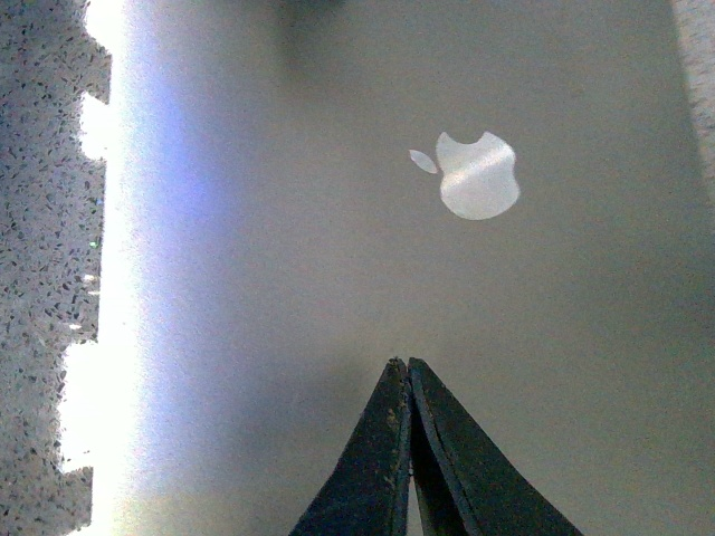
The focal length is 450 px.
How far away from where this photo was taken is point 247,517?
0.126 m

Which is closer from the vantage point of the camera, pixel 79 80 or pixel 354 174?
pixel 354 174

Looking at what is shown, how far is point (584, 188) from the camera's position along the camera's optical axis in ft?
0.563

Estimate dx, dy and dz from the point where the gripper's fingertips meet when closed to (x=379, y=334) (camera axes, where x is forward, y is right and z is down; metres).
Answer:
(0.037, -0.001, -0.004)

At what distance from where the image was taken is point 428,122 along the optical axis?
0.168 meters

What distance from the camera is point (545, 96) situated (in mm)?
178

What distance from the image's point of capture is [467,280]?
0.496 feet

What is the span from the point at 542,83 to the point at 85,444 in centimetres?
22.0

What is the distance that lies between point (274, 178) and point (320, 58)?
54 millimetres

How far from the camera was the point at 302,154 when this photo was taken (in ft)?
0.518

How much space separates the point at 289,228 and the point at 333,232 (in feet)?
0.047

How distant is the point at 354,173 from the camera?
157mm

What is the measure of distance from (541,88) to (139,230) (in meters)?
0.167

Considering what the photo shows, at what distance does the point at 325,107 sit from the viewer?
16.4cm

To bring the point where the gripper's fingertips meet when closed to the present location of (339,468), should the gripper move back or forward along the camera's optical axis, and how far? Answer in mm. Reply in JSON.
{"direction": "back", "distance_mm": 34}

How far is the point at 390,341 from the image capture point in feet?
0.451

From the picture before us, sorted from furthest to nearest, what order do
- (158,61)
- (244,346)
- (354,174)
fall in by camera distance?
(158,61)
(354,174)
(244,346)

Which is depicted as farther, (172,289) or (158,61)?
(158,61)

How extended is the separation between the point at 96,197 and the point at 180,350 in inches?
2.95

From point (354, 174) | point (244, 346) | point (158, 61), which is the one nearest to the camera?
point (244, 346)

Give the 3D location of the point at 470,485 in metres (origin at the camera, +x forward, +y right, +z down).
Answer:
(0.064, 0.016, 0.031)

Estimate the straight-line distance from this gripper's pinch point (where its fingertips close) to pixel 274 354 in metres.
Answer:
0.047

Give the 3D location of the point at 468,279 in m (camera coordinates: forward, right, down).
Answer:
(0.152, 0.038, 0.002)

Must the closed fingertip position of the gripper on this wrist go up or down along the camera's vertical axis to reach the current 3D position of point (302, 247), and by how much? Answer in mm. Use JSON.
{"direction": "up", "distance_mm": 31}

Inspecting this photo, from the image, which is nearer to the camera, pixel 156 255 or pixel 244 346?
pixel 244 346

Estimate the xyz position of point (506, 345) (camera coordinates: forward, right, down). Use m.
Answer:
(0.148, 0.049, 0.024)

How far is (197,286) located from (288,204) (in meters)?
0.042
